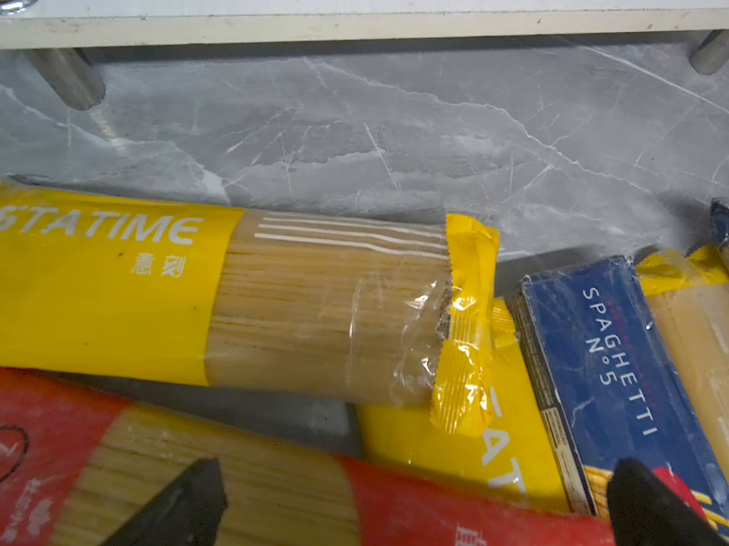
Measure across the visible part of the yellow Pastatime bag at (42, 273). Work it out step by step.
Physical size ~ 8.2 cm
Edges: (34, 368), (51, 188)
Apparent size = sqrt((51 - 34)**2 + (368 - 188)**2) = 181 px
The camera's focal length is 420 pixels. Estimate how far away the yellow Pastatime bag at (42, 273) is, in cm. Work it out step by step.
Depth = focal length * physical size / apparent size = 420 * 8.2 / 181 = 19.0 cm
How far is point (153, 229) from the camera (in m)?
0.188
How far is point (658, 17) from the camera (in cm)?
27.1
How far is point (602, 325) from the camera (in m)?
0.209
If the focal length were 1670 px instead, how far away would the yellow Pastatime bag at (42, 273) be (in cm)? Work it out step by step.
Depth = focal length * physical size / apparent size = 1670 * 8.2 / 181 = 75.7 cm
